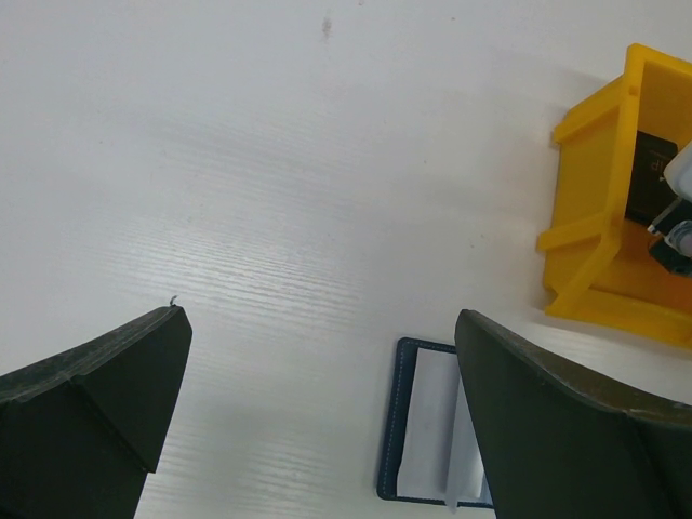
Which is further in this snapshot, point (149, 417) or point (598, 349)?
point (598, 349)

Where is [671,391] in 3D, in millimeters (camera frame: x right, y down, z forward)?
(249, 101, 359)

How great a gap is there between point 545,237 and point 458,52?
0.520 ft

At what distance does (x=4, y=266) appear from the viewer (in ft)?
0.915

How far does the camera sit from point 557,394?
8.1 cm

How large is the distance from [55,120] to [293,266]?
18.2 cm

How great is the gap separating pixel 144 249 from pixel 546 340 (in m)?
0.288

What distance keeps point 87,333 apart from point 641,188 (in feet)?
1.355

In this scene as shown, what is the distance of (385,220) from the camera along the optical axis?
33.4cm

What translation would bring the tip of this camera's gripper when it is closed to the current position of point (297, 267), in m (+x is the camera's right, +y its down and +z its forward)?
(-0.024, -0.013, 0.167)

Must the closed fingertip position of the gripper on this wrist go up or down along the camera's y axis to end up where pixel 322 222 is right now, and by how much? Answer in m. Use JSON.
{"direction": "up", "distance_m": 0.044}

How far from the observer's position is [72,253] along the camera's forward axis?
0.288 meters

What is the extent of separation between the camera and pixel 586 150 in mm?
332

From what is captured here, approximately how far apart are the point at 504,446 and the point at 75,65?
0.343m

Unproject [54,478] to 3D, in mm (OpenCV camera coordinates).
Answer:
(-51, 38, 79)

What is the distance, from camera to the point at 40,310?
0.915 feet

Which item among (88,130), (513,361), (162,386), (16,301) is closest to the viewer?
(513,361)

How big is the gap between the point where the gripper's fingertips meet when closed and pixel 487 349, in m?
0.053

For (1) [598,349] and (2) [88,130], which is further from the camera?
(1) [598,349]

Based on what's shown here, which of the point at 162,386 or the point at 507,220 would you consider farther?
the point at 507,220

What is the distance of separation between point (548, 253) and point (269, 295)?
0.206 meters

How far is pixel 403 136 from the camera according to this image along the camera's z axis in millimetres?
348

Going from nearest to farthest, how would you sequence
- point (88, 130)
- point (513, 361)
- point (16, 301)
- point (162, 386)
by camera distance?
point (513, 361) < point (162, 386) < point (16, 301) < point (88, 130)

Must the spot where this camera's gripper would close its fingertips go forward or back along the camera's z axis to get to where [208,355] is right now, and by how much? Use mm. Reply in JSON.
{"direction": "forward", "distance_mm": 146}

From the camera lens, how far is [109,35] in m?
0.316

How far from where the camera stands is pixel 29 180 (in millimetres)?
290

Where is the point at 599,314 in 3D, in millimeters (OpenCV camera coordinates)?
(170, 37, 316)
